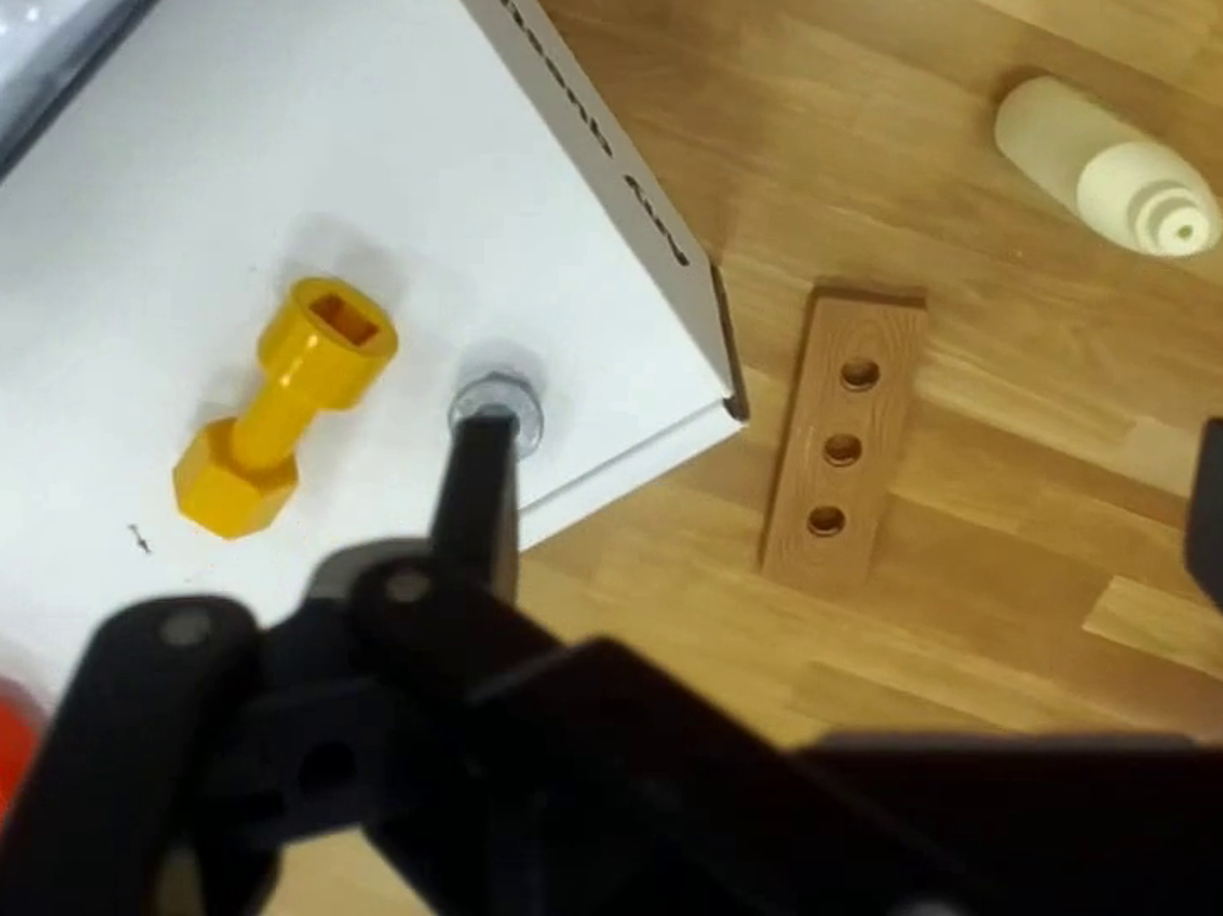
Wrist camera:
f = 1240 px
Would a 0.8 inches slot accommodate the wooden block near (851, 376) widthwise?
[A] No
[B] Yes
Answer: [A]
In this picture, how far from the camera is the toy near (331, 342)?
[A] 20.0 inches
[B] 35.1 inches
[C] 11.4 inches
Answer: [C]
